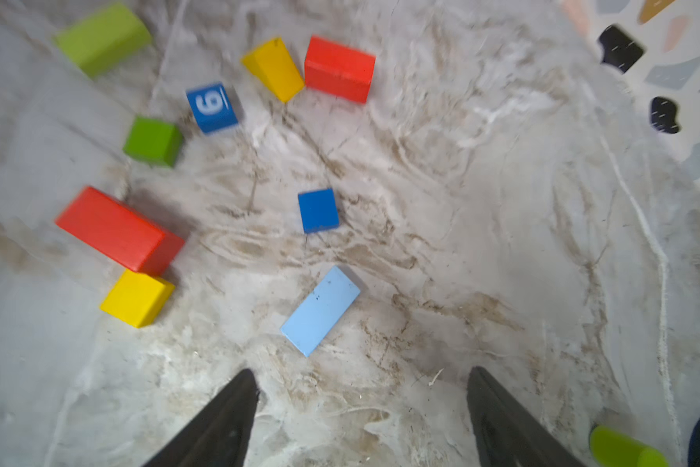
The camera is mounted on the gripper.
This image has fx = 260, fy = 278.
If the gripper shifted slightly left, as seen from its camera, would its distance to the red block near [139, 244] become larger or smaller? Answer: smaller
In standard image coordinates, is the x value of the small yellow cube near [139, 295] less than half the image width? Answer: yes
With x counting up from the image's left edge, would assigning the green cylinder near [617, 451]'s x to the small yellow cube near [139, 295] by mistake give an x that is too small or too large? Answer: too large
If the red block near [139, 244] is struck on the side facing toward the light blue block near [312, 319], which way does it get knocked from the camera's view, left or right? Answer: left
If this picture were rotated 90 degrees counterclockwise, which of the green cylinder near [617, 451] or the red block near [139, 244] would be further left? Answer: the red block
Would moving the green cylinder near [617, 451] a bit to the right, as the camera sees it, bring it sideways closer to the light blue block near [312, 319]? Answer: no
